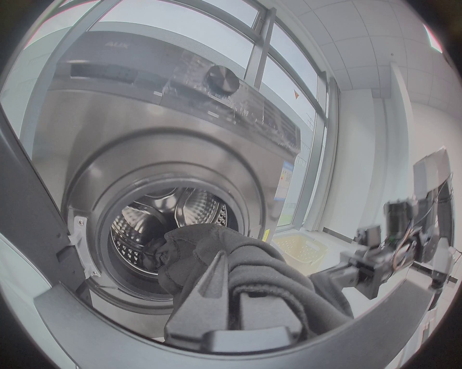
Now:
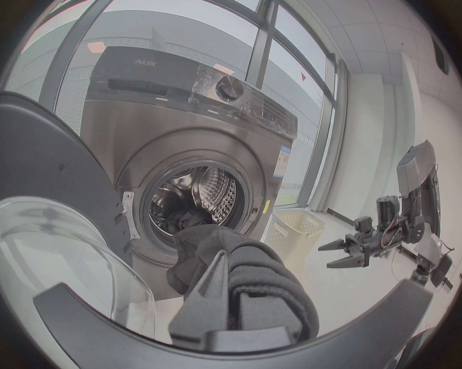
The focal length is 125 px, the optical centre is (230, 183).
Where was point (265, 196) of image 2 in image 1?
[264, 225]
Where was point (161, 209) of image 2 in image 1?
[139, 233]
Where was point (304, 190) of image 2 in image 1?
[299, 210]
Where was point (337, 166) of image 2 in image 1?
[331, 184]
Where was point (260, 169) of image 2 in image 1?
[259, 191]
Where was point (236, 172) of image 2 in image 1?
[227, 195]
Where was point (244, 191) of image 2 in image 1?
[238, 219]
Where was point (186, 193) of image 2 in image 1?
[168, 217]
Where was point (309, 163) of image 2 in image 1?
[303, 182]
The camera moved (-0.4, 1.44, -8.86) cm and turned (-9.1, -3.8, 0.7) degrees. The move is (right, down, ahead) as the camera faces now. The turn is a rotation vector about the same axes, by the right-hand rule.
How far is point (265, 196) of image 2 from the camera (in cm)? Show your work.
Match in image 1: (264, 225)
Lens distortion: small
Without the rotation = (264, 225) rotated by (9.1, 3.8, -0.7) degrees = (272, 204)
Disparity in y = 204 - 196 = 8 px, too small to triangulate
Estimated depth ~ 43.1 cm
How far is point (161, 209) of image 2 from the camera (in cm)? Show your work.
Match in image 1: (139, 233)
Lens distortion: too large to triangulate
Estimated depth ~ 53.8 cm
